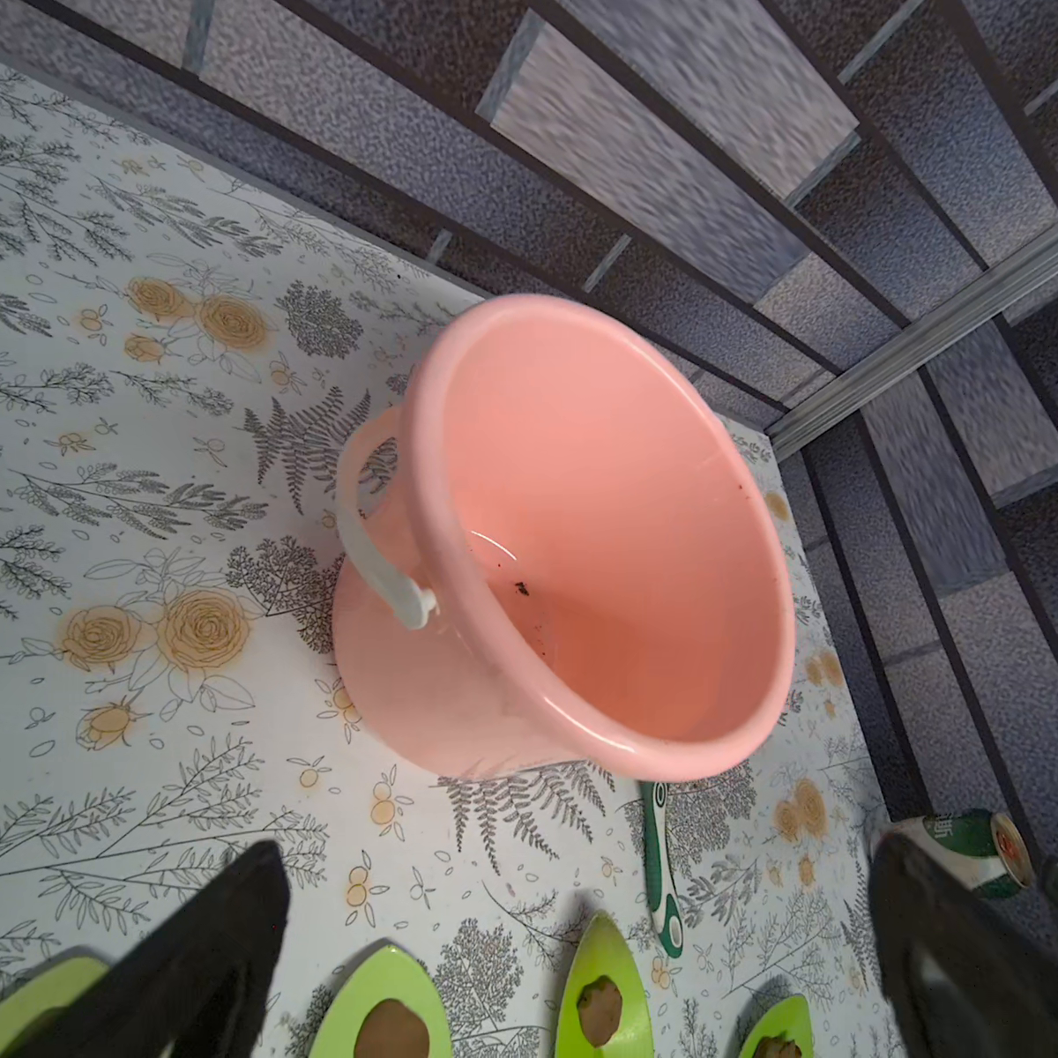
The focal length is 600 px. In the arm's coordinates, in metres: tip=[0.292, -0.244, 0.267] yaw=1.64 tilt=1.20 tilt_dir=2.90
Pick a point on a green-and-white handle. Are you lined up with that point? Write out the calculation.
Green-and-white handle: pixel (653, 802)
Spot straight below the gripper: (215, 937)
Error right in the picture ~ 0.254 m
Error up in the picture ~ 0.082 m
Picture right, in the arm's axes = (cos(yaw), sin(yaw)) = (cos(1.64), sin(1.64)) = (-0.069, 0.998)
Picture up, in the arm's axes = (-sin(yaw), cos(yaw)) = (-0.998, -0.069)
Move = error right * picture right + error up * picture up = 0.254 * (-0.069, 0.998) + 0.082 * (-0.998, -0.069) = (-0.099, 0.248) m
New position = tip + move = (0.292, -0.244) + (-0.099, 0.248) = (0.193, 0.004) m
Distance to move = sqrt((-0.099)**2 + 0.248**2) = 0.267 m
Lined up (within 0.02 m)? 0.267 >= 0.02, so no
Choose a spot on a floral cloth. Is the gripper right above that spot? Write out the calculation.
Floral cloth: pixel (60, 358)
Spot straight below the gripper: (215, 937)
Error right in the picture ~ -0.152 m
Error up in the picture ~ 0.235 m
Picture right, in the arm's axes = (cos(yaw), sin(yaw)) = (cos(1.64), sin(1.64)) = (-0.069, 0.998)
Picture up, in the arm's axes = (-sin(yaw), cos(yaw)) = (-0.998, -0.069)
Move = error right * picture right + error up * picture up = -0.152 * (-0.069, 0.998) + 0.235 * (-0.998, -0.069) = (-0.224, -0.168) m
New position = tip + move = (0.292, -0.244) + (-0.224, -0.168) = (0.068, -0.412) m
Distance to move = sqrt((-0.224)**2 + (-0.168)**2) = 0.280 m
Lined up (within 0.02 m)? 0.280 >= 0.02, so no
